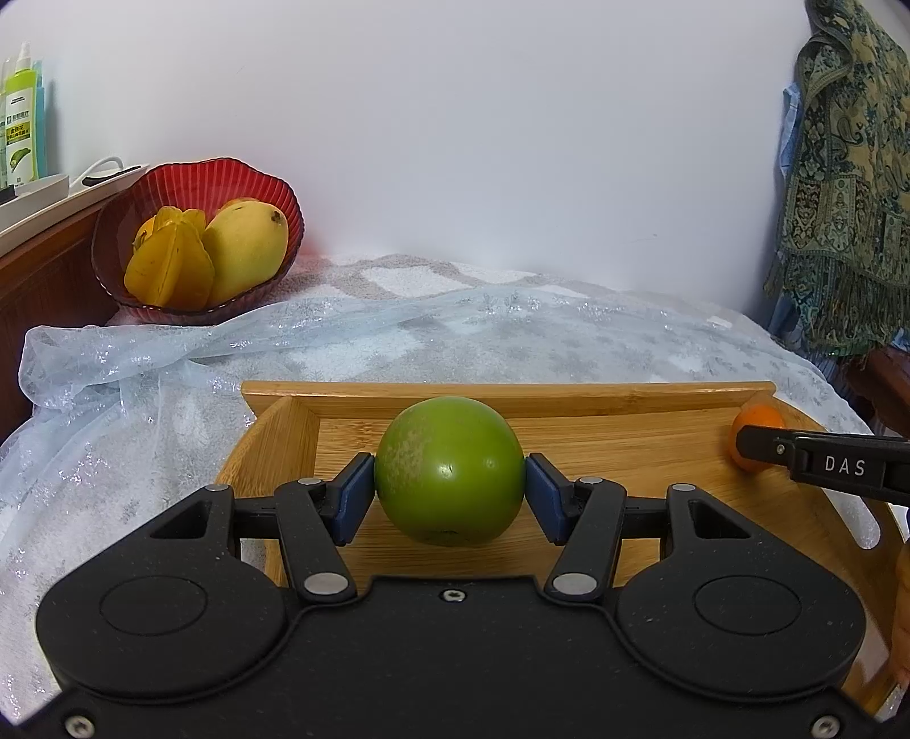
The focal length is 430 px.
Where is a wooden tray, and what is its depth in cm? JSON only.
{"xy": [625, 444], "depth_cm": 23.0}
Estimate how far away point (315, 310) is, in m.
0.307
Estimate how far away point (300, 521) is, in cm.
8.1
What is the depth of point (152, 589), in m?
0.048
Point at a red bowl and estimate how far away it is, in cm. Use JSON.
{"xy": [193, 183], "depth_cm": 37.3}
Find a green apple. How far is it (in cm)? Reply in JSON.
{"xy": [449, 477], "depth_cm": 12.2}
